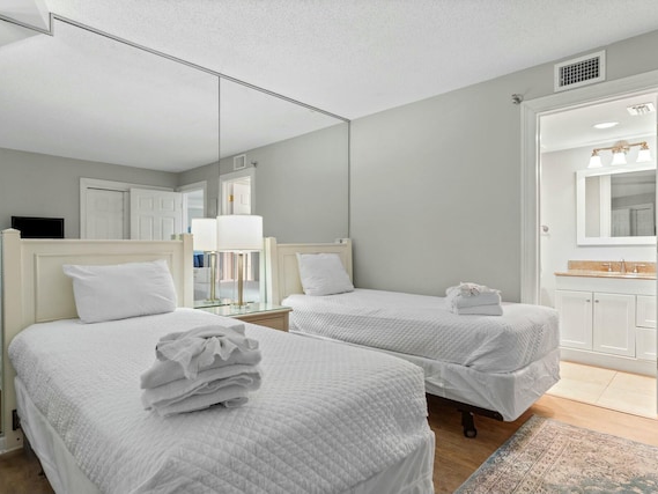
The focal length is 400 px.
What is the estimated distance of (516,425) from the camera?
247 centimetres

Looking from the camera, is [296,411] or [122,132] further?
[122,132]

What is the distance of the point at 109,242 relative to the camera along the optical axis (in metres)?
2.53

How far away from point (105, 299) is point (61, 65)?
146cm

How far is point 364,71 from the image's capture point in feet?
10.2

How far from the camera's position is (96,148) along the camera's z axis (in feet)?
8.36

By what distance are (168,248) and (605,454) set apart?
9.46ft

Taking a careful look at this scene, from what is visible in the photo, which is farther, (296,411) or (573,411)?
(573,411)

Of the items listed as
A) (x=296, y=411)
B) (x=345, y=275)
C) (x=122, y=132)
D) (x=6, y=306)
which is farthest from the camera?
(x=345, y=275)

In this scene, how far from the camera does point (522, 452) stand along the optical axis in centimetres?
213

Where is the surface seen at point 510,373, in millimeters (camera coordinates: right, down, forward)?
(1011, 702, 2218)

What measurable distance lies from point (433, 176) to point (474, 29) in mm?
1324

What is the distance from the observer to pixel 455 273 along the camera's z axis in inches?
137

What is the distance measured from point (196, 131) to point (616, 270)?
14.2 ft

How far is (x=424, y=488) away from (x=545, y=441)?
121 cm

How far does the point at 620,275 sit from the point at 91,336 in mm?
4147

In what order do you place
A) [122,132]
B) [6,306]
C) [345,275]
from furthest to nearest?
[345,275], [122,132], [6,306]

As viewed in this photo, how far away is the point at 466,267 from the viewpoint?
341cm

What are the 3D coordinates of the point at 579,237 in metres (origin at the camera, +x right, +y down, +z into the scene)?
(2.81, -0.10, 4.46)

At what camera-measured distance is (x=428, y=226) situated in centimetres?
366

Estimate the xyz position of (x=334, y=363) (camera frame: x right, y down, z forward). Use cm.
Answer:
(2, 42, 144)

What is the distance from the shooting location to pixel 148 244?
2.68 metres
